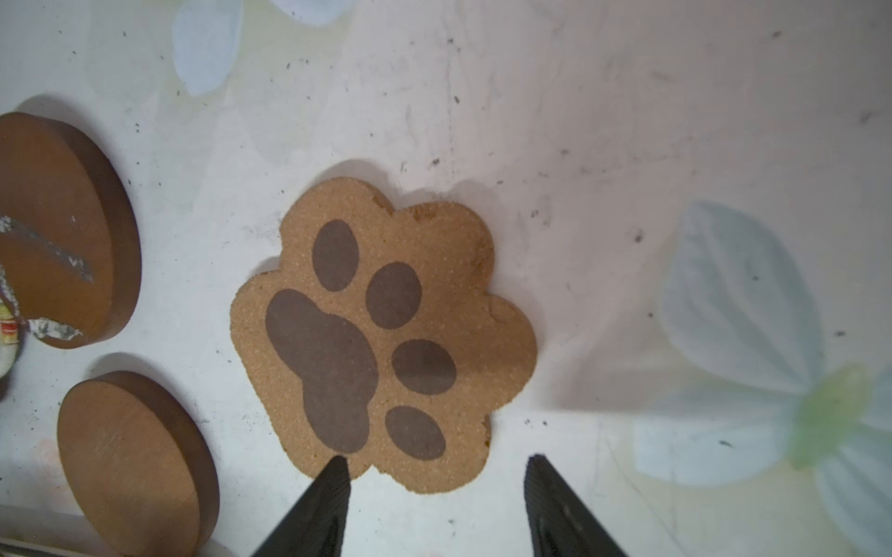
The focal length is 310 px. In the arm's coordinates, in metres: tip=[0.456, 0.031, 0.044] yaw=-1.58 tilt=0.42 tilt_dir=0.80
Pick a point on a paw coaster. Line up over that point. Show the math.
Paw coaster: pixel (386, 332)
Where the gripper would land: (453, 427)
Error right in the image ≈ -0.026 m
Error up in the image ≈ 0.033 m
Image right, in the arm's axes = (cos(yaw), sin(yaw)) = (cos(-1.58), sin(-1.58)) = (-0.009, -1.000)
Image up, in the arm's axes = (-sin(yaw), cos(yaw)) = (1.000, -0.009)
Move = error right × image right + error up × image up = -0.026 × (-0.009, -1.000) + 0.033 × (1.000, -0.009) = (0.033, 0.026) m
Goal = tip + move = (0.456, 0.031) + (0.033, 0.026) = (0.489, 0.057) m
Distance to move = √(0.033² + 0.026²) = 0.042 m
Lined up before moving (within 0.02 m)? 0.042 ≥ 0.02, so no
